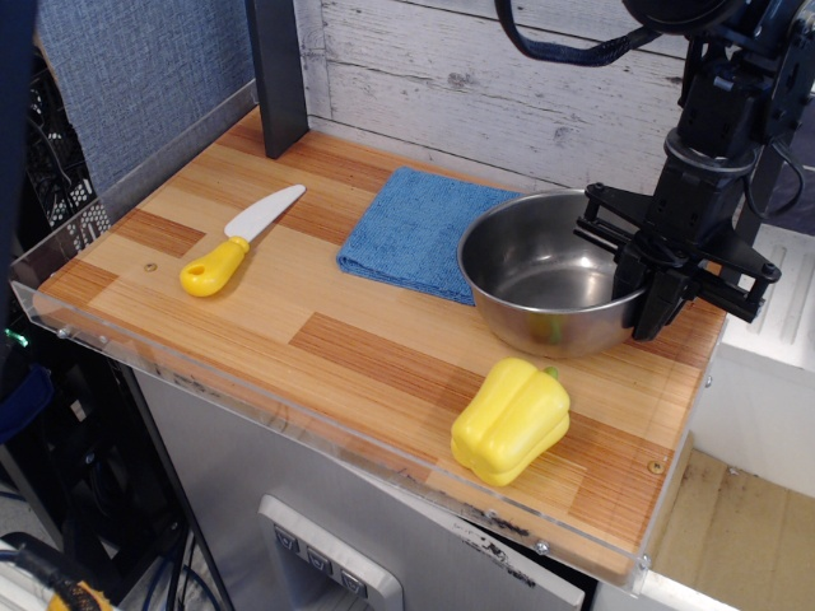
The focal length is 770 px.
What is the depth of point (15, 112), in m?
0.12
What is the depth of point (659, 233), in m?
0.38
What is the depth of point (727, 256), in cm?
36.8
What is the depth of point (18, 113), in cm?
12.2
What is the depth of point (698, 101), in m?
0.34
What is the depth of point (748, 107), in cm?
32.3
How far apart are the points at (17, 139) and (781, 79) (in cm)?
28.9
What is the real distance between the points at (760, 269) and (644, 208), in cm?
6.4
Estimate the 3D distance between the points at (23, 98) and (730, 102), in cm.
29.0
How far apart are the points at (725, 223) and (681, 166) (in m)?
0.06
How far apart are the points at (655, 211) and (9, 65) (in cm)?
31.5
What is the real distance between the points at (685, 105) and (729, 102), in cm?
3.0
